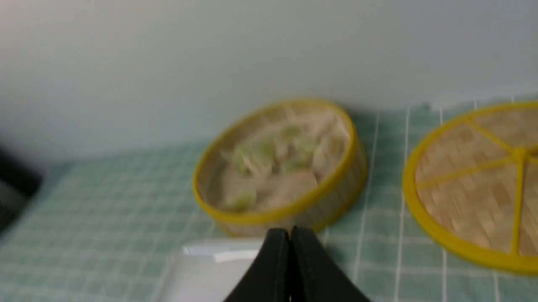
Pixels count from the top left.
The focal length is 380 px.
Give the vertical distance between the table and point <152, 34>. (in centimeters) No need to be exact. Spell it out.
Twenty-four centimetres.
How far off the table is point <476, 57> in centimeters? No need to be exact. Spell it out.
Seven centimetres.
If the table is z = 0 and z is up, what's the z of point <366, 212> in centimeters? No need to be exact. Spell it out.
Zero centimetres.
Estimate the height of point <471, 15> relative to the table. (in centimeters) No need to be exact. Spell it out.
Fourteen centimetres.
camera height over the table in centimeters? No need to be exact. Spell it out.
Forty centimetres.
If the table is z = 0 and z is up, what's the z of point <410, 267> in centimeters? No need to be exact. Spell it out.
Zero centimetres.
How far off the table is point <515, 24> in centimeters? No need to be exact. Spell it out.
Eleven centimetres.
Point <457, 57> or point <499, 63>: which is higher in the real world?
Point <457, 57>.
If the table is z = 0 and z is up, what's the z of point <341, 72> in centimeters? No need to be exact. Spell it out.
Nine centimetres.
